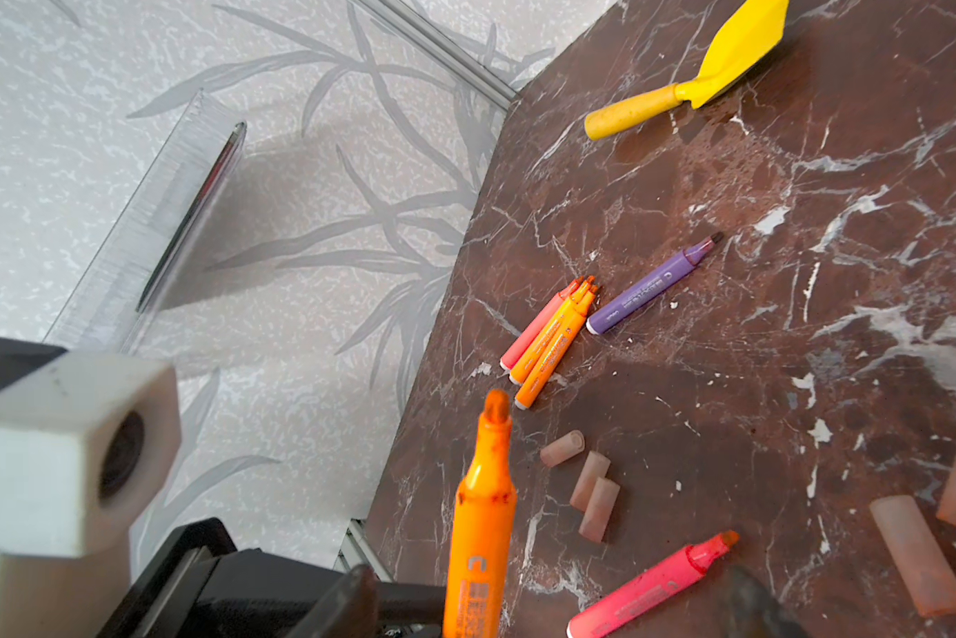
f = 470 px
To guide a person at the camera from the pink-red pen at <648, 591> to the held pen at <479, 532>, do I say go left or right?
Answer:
left
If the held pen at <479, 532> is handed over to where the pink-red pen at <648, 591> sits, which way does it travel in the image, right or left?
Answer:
right
